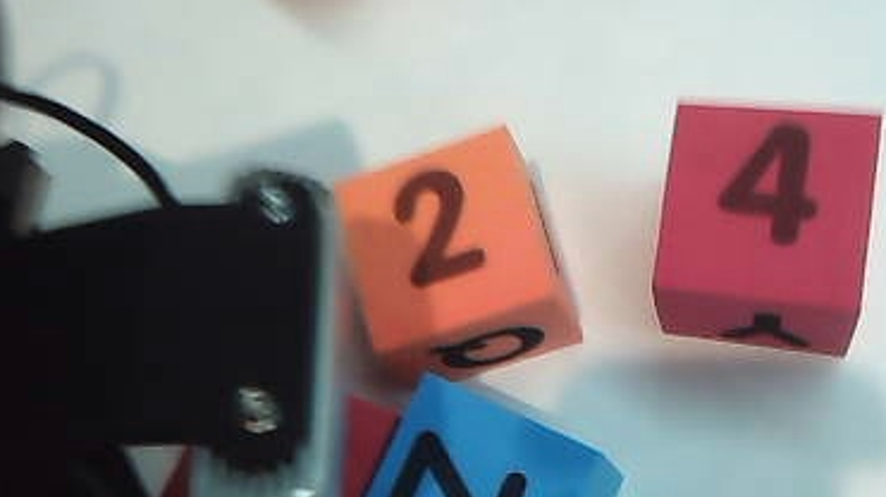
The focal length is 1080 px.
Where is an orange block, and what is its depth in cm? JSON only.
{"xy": [462, 290], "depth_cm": 27.9}
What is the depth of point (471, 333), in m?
0.28
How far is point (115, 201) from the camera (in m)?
0.37
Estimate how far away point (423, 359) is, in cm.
29.3
